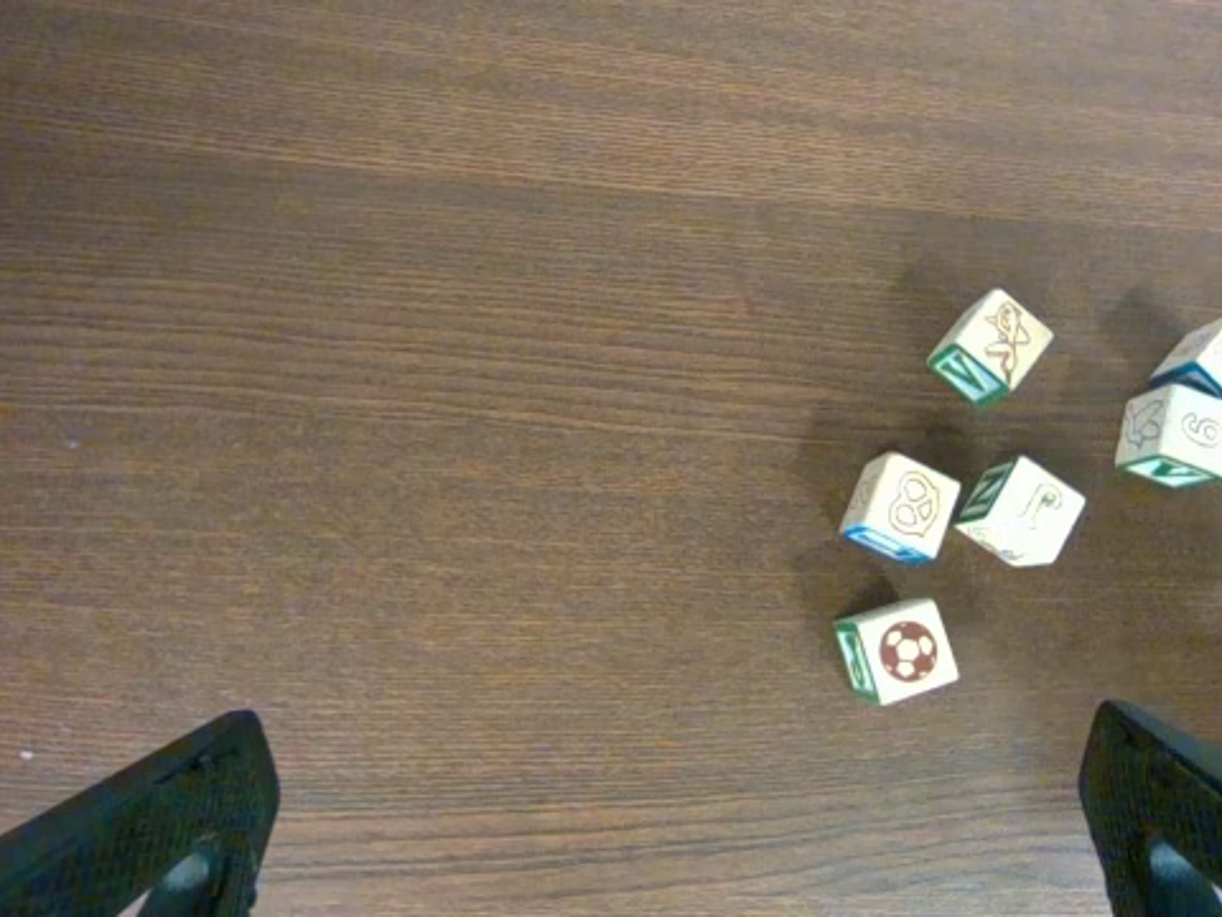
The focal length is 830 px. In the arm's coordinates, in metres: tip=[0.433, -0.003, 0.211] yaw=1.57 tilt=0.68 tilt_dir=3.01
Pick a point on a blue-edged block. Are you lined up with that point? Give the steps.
Blue-edged block: at (861, 533)
Where the gripper would land, going straight down: (618, 677)
Offset right in the picture ≈ 0.089 m
Offset up in the picture ≈ 0.054 m
Picture right, in the arm's axes = (cos(yaw), sin(yaw)) = (cos(1.57), sin(1.57)) = (0.001, 1.000)
Picture up, in the arm's axes = (-sin(yaw), cos(yaw)) = (-1.000, 0.001)
Move = offset right × picture right + offset up × picture up = 0.089 × (0.001, 1.000) + 0.054 × (-1.000, 0.001) = (-0.054, 0.089) m
Target = tip + move = (0.433, -0.003) + (-0.054, 0.089) = (0.379, 0.086) m
Length of the move = √((-0.054)² + 0.089²) = 0.104 m
Lined up (within 0.02 m)? 0.104 ≥ 0.02, so no
